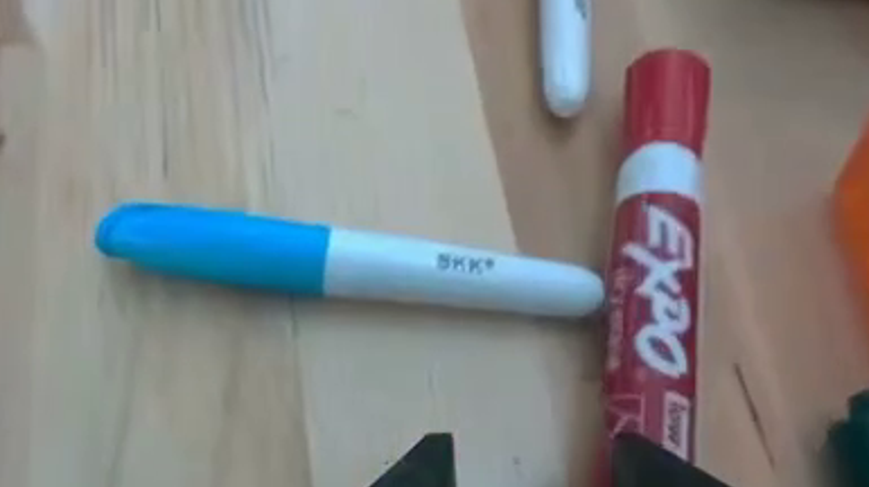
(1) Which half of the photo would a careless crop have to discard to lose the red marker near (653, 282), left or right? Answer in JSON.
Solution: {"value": "right"}
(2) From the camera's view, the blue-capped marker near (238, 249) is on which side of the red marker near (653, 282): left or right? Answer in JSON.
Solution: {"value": "left"}
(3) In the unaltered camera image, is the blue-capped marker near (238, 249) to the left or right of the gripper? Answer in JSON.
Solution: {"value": "left"}
